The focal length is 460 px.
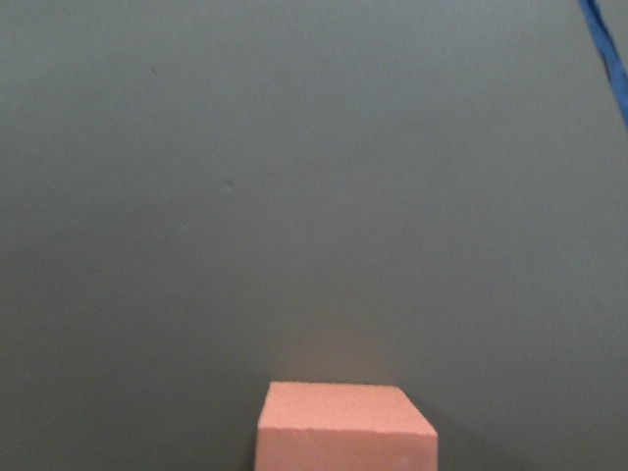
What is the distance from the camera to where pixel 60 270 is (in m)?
0.210

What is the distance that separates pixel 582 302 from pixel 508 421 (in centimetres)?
6.5

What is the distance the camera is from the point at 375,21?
0.726 ft

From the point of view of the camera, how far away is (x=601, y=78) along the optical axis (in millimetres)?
222

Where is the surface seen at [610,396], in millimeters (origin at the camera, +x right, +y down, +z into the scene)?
(138, 74, 212)

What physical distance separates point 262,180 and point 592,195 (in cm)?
15.7

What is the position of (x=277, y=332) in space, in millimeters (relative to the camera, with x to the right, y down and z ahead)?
(-17, 43, 210)

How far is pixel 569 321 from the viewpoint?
214 millimetres

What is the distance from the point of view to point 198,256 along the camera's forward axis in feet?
0.695

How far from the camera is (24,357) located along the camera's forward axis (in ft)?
0.679

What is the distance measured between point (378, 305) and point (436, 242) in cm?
4.0

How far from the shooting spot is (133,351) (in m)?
0.208

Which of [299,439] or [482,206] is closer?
[299,439]

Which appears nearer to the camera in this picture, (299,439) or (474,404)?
(299,439)

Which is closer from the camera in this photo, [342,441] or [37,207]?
[342,441]

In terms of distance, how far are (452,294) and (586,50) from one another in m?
0.137

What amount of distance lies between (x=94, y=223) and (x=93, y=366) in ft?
0.215

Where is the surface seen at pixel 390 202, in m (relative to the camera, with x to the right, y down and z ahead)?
(0.036, -0.017, 0.215)

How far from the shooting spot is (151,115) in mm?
216

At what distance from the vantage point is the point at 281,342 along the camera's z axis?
21.0 cm

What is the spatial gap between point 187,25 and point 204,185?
79 millimetres
